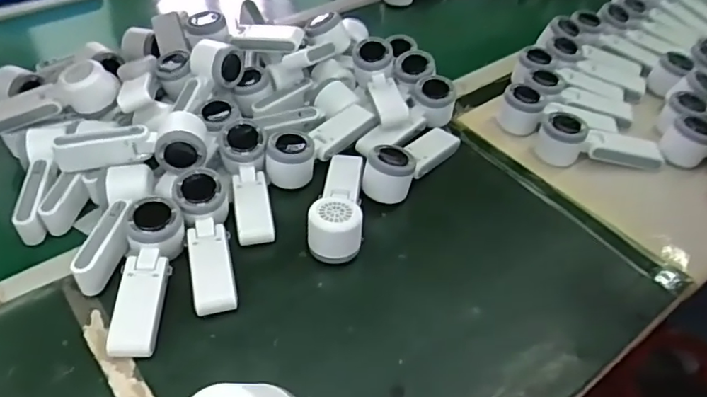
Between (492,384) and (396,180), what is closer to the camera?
(492,384)

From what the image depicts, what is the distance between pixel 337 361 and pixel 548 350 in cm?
20.5

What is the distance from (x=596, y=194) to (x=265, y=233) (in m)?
0.476

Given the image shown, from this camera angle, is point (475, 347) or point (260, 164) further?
point (260, 164)

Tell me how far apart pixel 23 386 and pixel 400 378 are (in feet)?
1.111

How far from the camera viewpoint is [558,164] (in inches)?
28.50

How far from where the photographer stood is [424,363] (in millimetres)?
520

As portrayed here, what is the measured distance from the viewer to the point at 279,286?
58.7cm

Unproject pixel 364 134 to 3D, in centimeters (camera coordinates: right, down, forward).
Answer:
(1.4, -8.4, 73.6)

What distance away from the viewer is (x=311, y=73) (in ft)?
2.688

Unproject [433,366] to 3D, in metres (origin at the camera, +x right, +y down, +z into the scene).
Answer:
(0.075, 0.157, 0.519)

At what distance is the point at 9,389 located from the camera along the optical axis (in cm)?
49.2

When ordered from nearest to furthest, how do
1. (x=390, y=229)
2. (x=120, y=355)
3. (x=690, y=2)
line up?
1. (x=120, y=355)
2. (x=390, y=229)
3. (x=690, y=2)

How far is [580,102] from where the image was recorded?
2.625ft

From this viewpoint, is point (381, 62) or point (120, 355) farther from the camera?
point (381, 62)

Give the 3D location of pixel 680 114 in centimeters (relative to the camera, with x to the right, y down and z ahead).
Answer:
(43.4, -11.1, 73.8)

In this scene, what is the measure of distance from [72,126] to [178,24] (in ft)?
0.782

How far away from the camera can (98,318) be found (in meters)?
0.547

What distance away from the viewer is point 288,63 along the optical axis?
752mm

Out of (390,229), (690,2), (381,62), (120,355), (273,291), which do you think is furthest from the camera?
(690,2)

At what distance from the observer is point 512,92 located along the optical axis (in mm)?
772

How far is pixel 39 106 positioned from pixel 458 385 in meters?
0.597

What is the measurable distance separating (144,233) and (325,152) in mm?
240
